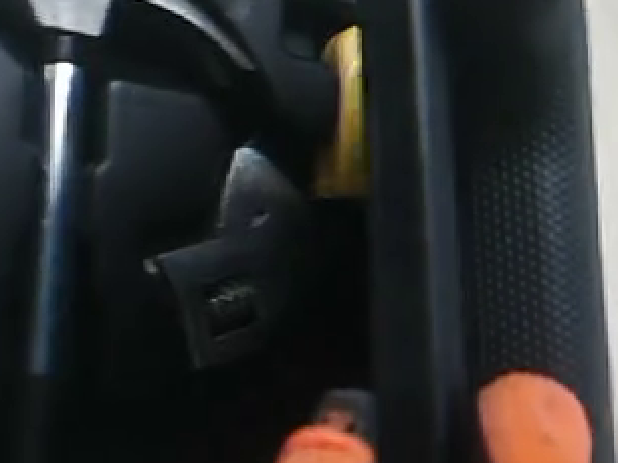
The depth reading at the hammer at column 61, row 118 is 26.6 centimetres.
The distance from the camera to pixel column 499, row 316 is 11.7 centimetres.
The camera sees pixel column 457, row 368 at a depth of 11.2 centimetres.
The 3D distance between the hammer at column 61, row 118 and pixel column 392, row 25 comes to 16.6 centimetres.
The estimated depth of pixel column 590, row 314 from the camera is 11.8 centimetres.
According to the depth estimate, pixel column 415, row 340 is 11.0 centimetres from the camera.
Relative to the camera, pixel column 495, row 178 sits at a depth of 11.9 centimetres.
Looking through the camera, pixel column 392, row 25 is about 11.7 centimetres away.
